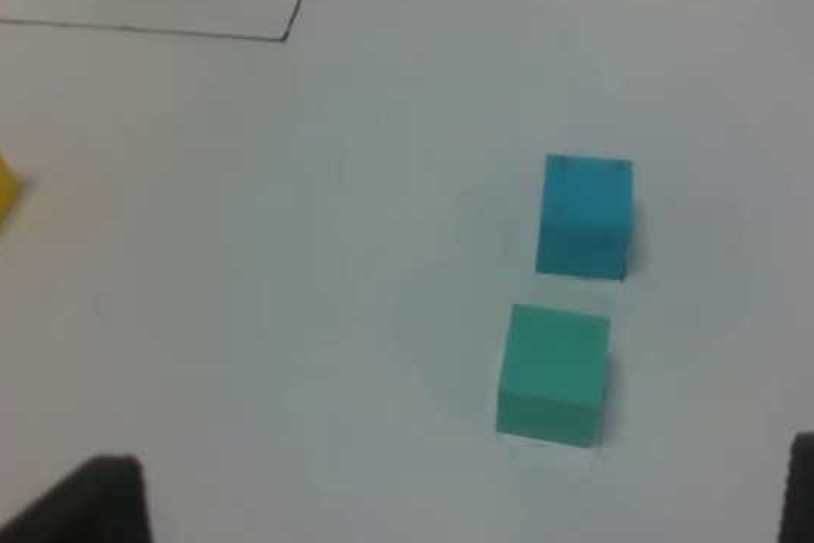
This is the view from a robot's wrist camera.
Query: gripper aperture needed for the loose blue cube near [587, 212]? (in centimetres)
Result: 3.9
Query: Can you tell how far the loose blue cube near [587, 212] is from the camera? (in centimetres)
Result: 40.5
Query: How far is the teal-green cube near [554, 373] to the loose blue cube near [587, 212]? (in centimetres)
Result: 8.3
